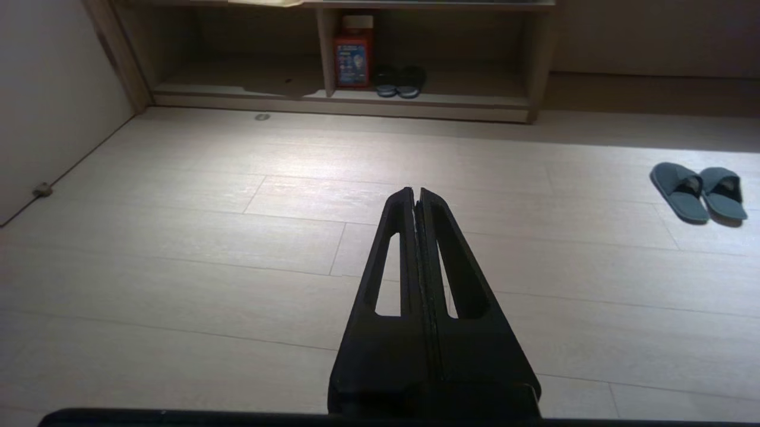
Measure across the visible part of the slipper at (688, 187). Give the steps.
True span ≈ 11.6 cm
Endpoints: (668, 203), (701, 178)
Span in the image = √((701 − 668)² + (203 − 178)²) = 41 px
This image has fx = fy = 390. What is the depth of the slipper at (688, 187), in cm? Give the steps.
Depth = focal length × true span ÷ span in the image = 390 × 11.6 ÷ 41 = 110.3 cm
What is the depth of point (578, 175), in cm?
126.5
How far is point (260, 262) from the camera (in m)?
1.005
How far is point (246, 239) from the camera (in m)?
1.070
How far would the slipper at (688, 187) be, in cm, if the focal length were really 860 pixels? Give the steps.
Depth = focal length × true span ÷ span in the image = 860 × 11.6 ÷ 41 = 243.3 cm
